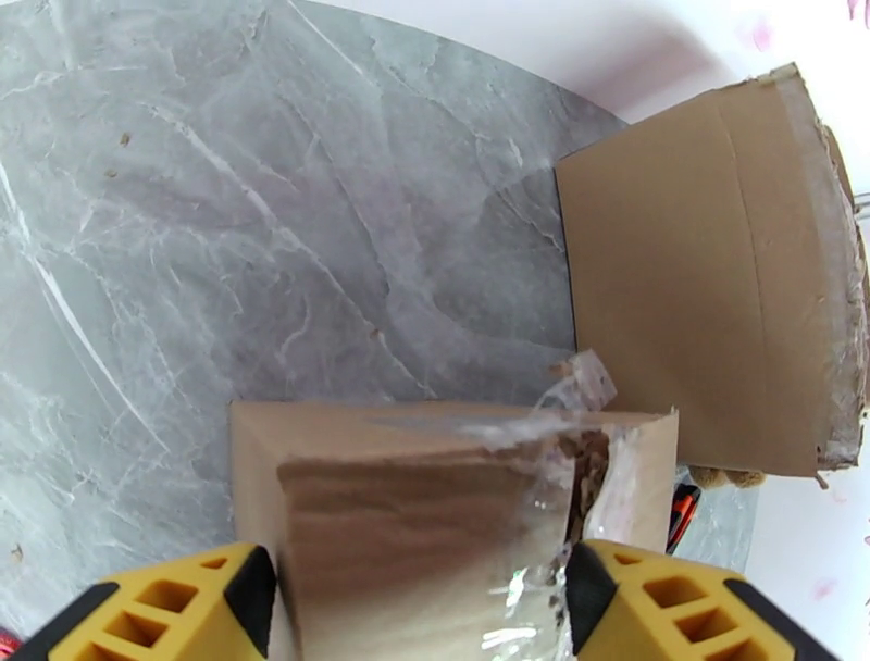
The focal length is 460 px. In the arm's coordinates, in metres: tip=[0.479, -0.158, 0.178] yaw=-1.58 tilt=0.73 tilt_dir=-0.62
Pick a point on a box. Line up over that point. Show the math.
Box: pixel (717, 264)
Spot straight below the gripper: (428, 560)
Error right in the image: about 0.208 m
Error up in the image: about 0.107 m
Image right, in the arm's axes = (cos(yaw), sin(yaw)) = (cos(-1.58), sin(-1.58)) = (-0.009, -1.000)
Image up, in the arm's axes = (-sin(yaw), cos(yaw)) = (1.000, -0.009)
Move = error right * image right + error up * image up = 0.208 * (-0.009, -1.000) + 0.107 * (1.000, -0.009) = (0.105, -0.209) m
New position = tip + move = (0.479, -0.158) + (0.105, -0.209) = (0.584, -0.367) m
Length of the move = sqrt(0.105^2 + (-0.209)^2) = 0.234 m
Lined up before moving (within 0.02 m)? 0.234 >= 0.02, so no
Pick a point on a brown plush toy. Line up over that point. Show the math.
Brown plush toy: pixel (708, 481)
Spot straight below the gripper: (428, 560)
Error right in the image: about 0.366 m
Error up in the image: about -0.057 m (measured in the arm's xy plane; from this camera angle, the point appears above the landing spot)
Image right, in the arm's axes = (cos(yaw), sin(yaw)) = (cos(-1.58), sin(-1.58)) = (-0.009, -1.000)
Image up, in the arm's axes = (-sin(yaw), cos(yaw)) = (1.000, -0.009)
Move = error right * image right + error up * image up = 0.366 * (-0.009, -1.000) + (-0.057) * (1.000, -0.009) = (-0.060, -0.365) m
New position = tip + move = (0.479, -0.158) + (-0.060, -0.365) = (0.419, -0.523) m
Length of the move = sqrt((-0.060)^2 + (-0.365)^2) = 0.370 m
Lined up before moving (within 0.02 m)? 0.370 >= 0.02, so no
